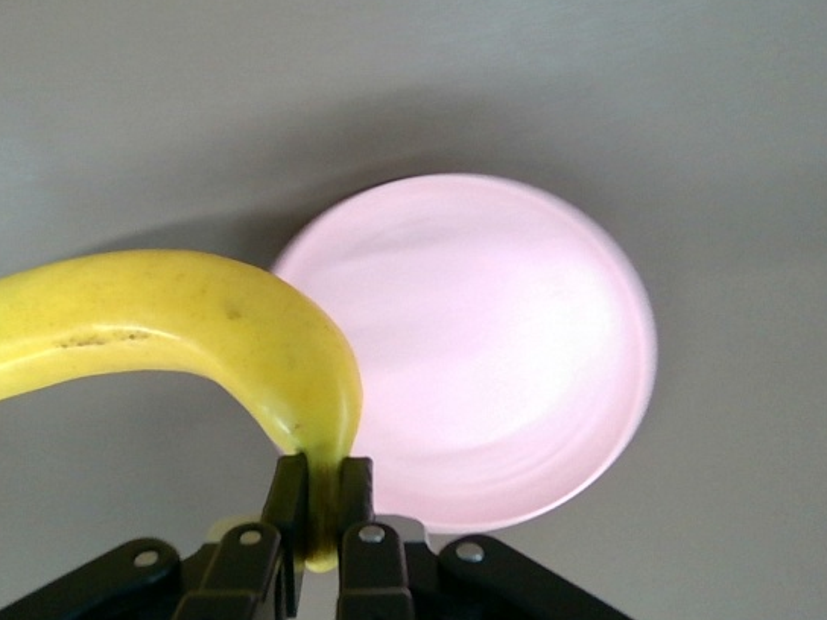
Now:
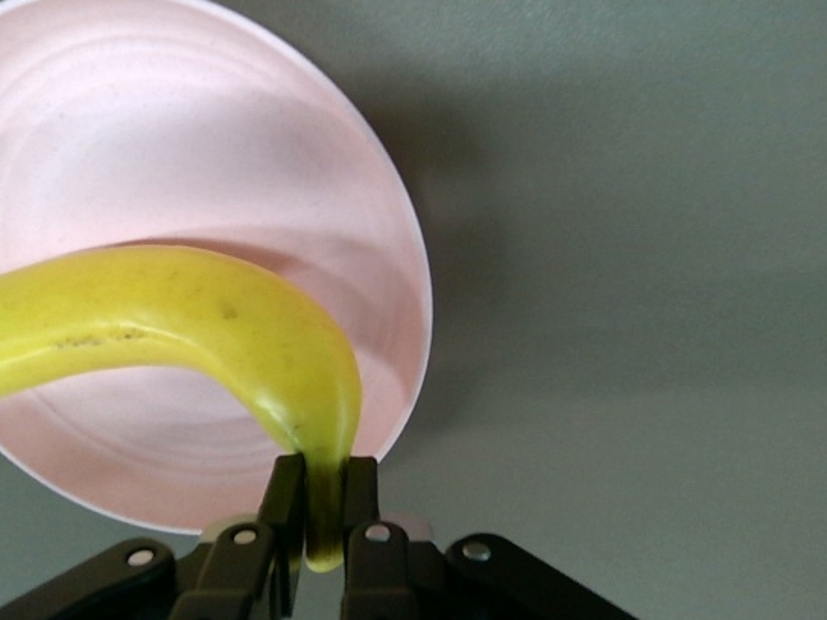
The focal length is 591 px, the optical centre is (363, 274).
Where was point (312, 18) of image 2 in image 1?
[559, 179]
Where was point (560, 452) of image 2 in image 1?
[719, 446]
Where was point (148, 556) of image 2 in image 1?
on the gripper
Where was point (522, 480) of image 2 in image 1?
[691, 469]
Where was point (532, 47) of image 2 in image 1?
[703, 190]
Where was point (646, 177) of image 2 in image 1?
[776, 263]
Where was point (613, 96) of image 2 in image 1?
[754, 217]
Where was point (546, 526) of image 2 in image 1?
[709, 500]
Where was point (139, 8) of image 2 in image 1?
[462, 184]
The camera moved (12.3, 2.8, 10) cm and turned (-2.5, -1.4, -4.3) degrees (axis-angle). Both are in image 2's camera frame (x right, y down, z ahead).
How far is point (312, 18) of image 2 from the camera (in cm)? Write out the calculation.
Same point in image 1: (559, 179)
Lens distortion: small
With the camera's turn undone = (559, 179) rotated by (2.5, 1.4, 4.3) degrees = (584, 167)
Disparity in x = 584 - 312 = 272 px
Pixels from centre = 584 - 363 = 221 px
Depth = (focal length * move right - pixels from centre * move ahead) / disparity = (591 * 12.3 - 221 * 10) / 272 = (7269.3 - 2210) / 272 = 5059.3 / 272 = 18.6 cm
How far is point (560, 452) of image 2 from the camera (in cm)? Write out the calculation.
Same point in image 1: (719, 446)
Lens distortion: small
With the camera's turn undone = (719, 446) rotated by (2.5, 1.4, 4.3) degrees = (721, 447)
Disparity in x = 721 - 560 = 161 px
Pixels from centre = 721 - 363 = 358 px
Depth = (focal length * move right - pixels from centre * move ahead) / disparity = (591 * 12.3 - 358 * 10) / 161 = (7269.3 - 3580) / 161 = 3689.3 / 161 = 22.9 cm
